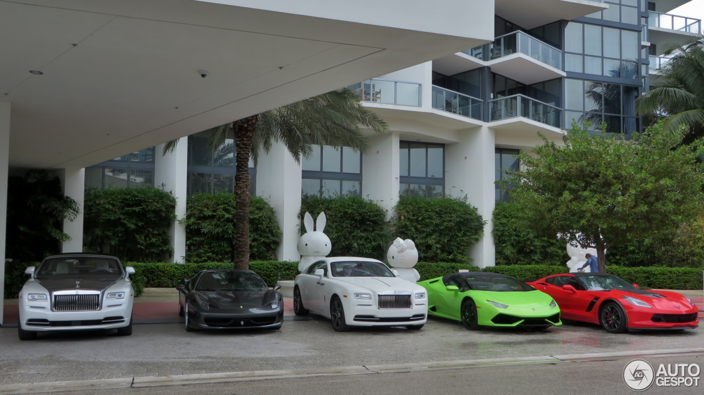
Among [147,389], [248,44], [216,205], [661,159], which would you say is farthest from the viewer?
[216,205]

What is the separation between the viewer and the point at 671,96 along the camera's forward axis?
28.8 meters

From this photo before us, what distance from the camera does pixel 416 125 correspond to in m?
28.9

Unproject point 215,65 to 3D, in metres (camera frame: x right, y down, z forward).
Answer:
(-2.16, -2.09, 9.74)

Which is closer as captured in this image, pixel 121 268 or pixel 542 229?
pixel 121 268

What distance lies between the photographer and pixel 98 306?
10.5m

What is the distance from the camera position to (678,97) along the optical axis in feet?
94.4

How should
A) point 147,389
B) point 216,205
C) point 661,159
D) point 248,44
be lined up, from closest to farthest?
point 147,389 → point 248,44 → point 661,159 → point 216,205

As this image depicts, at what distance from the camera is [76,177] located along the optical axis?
21.3 metres

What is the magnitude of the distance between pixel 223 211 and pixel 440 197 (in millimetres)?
11137

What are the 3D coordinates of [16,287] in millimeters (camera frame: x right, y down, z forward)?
(-9599, 2575, 17688)

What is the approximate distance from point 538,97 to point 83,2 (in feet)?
94.4

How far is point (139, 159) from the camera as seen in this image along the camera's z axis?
2575 centimetres

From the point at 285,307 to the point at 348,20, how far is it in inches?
403

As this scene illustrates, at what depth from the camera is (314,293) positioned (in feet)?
44.7

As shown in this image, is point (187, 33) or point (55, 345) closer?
point (187, 33)

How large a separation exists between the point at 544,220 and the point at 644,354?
7.20 m

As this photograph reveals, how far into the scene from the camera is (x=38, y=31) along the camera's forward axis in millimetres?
8188

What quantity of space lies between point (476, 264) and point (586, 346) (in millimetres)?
18400

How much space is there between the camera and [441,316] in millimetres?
13875

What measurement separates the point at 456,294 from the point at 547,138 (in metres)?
20.8

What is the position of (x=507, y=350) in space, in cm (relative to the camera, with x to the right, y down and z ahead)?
(255, 250, 1009)

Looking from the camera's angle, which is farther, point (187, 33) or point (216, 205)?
point (216, 205)
